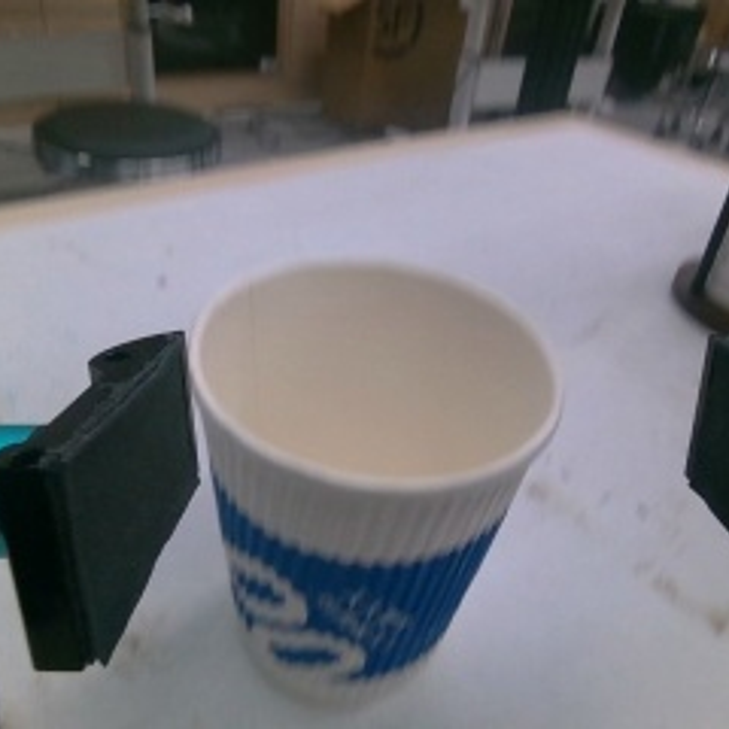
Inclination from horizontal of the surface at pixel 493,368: 72 degrees
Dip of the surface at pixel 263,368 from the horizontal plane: 80 degrees
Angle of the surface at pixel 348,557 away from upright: 5 degrees
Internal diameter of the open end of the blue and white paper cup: 7.2 centimeters
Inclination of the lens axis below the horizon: 35 degrees
